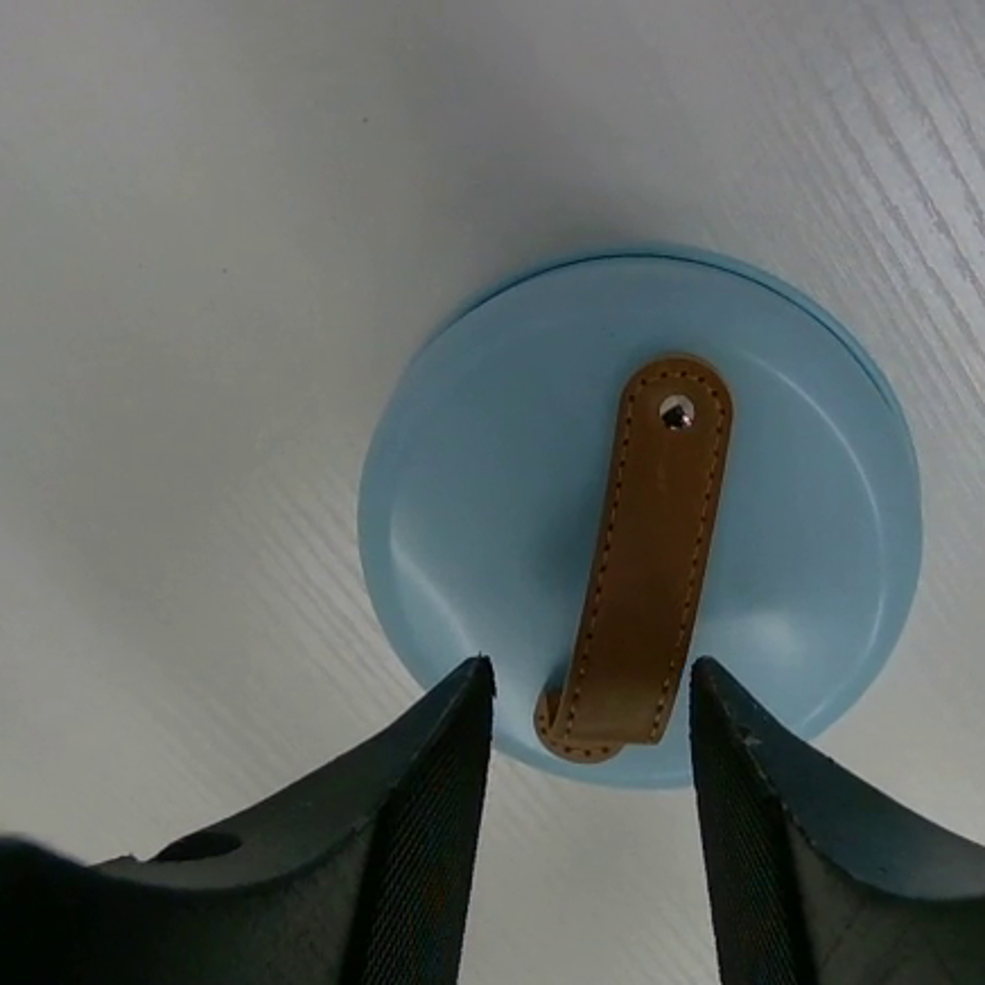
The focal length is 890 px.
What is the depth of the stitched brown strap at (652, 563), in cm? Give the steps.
True span ≈ 1.9 cm
Endpoints: (597, 549), (704, 578)
Apparent span = sqrt((704 - 597)^2 + (578 - 549)^2) = 111 px
Depth = focal length * true span / apparent span = 890 * 1.9 / 111 = 15.2 cm
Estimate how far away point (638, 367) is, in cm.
14.8
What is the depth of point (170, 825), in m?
0.23
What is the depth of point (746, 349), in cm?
14.5
